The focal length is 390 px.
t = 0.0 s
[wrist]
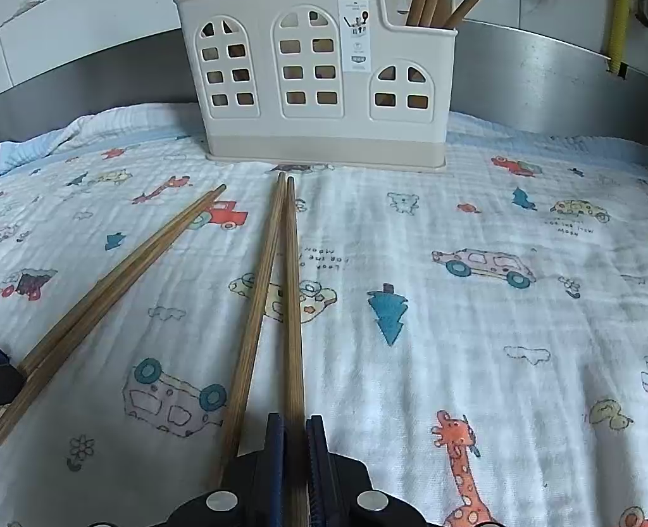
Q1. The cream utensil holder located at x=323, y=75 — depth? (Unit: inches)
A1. 9.7

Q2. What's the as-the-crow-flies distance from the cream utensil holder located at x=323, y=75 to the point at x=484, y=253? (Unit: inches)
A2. 6.1

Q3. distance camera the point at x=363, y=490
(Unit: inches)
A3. 3.0

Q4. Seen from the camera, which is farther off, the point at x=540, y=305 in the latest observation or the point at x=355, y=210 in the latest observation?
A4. point at x=355, y=210 in the latest observation

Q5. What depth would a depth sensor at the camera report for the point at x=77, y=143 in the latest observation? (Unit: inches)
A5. 15.7

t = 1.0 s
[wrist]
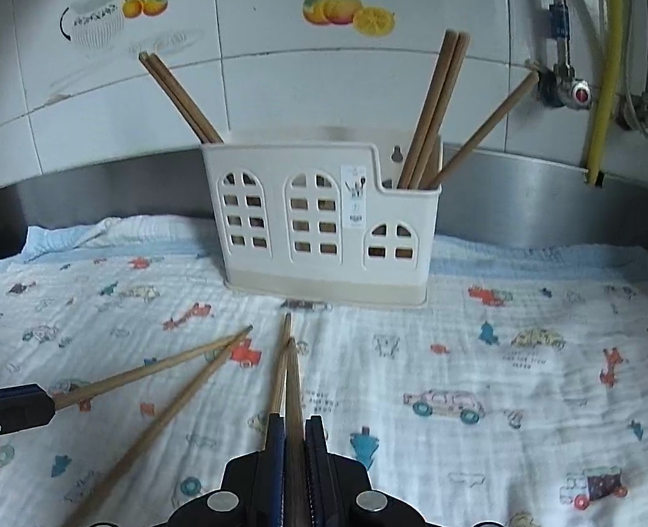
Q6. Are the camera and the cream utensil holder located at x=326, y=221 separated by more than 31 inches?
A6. no

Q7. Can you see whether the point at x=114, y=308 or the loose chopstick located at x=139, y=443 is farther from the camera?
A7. point at x=114, y=308

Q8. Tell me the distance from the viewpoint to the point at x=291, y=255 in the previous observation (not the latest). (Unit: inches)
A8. 7.7

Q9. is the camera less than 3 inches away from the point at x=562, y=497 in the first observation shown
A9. no

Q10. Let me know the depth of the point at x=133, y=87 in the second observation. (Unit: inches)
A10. 17.0

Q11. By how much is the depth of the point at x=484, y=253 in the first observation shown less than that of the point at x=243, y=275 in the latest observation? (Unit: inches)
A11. 6.3

